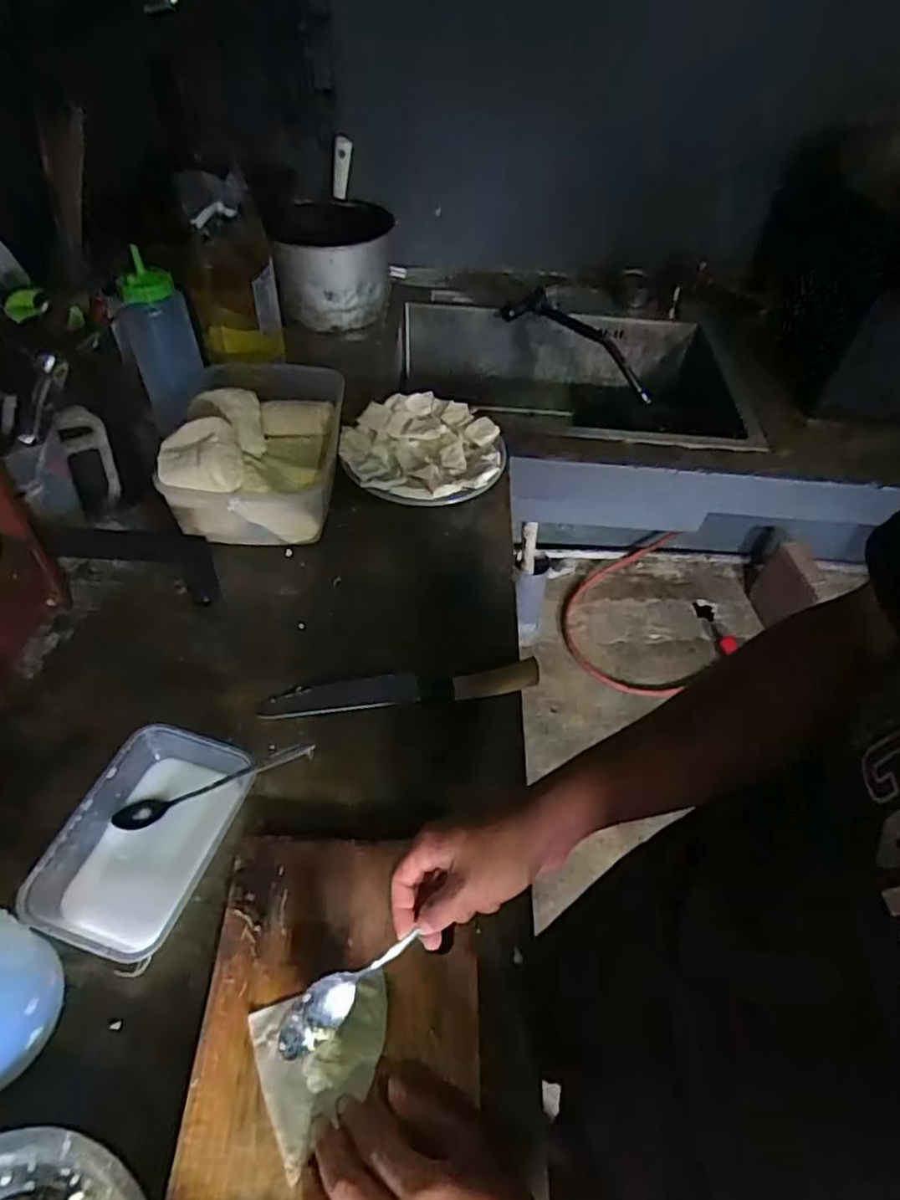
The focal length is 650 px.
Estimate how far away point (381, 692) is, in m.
0.645
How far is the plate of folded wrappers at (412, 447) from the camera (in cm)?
88.3
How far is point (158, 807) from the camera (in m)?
0.545
